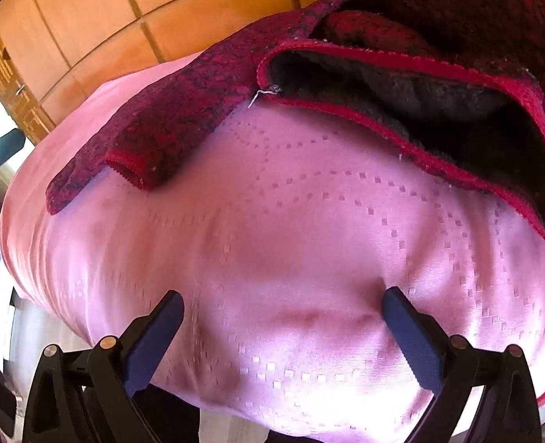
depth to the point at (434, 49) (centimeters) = 12.9
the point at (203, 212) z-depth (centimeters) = 16.0
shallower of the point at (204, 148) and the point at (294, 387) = point at (294, 387)
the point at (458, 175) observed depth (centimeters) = 9.1
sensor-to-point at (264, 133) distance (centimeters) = 18.0
